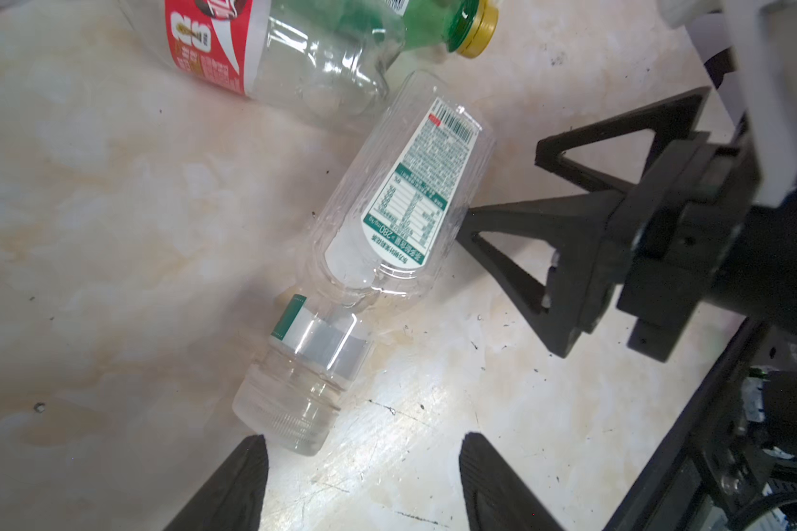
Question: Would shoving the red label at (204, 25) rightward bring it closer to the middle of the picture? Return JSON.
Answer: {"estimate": "yes"}

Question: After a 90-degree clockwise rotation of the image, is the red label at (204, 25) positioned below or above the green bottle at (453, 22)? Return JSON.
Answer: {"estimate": "above"}

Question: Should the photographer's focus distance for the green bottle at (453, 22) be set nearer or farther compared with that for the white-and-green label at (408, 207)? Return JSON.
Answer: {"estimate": "farther"}

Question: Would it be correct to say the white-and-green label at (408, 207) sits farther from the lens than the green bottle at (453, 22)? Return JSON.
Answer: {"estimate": "no"}

